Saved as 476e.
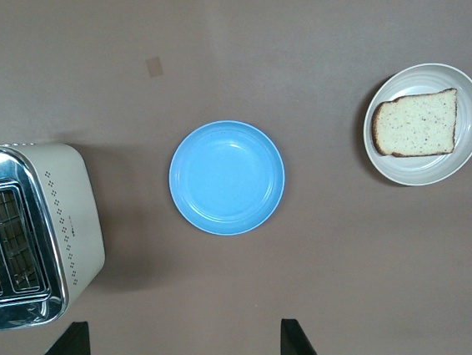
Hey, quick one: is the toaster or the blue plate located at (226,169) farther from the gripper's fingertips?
the blue plate
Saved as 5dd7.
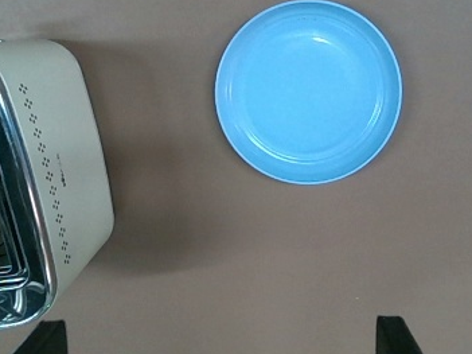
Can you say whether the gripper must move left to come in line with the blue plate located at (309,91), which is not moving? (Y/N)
N
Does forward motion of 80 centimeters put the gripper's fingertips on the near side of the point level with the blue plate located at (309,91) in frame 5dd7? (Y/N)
N
